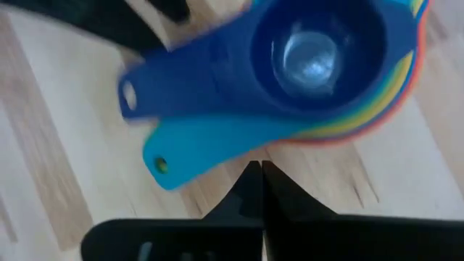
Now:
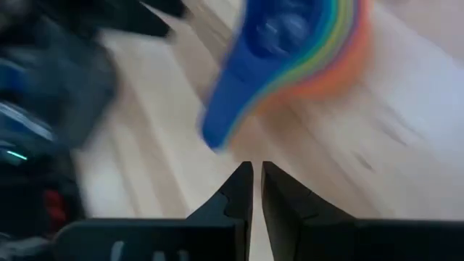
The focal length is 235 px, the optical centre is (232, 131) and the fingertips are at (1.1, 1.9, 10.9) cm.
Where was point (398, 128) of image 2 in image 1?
[361, 185]
